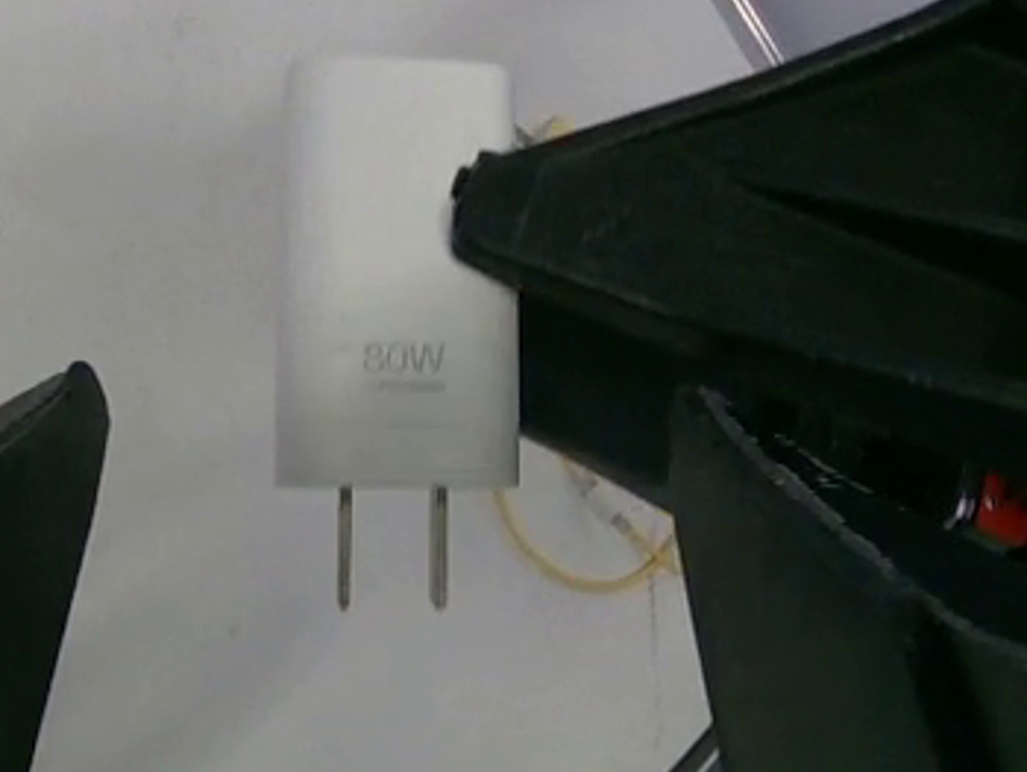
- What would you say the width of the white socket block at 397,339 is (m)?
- 0.025 meters.
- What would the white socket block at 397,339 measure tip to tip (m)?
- 0.054 meters.
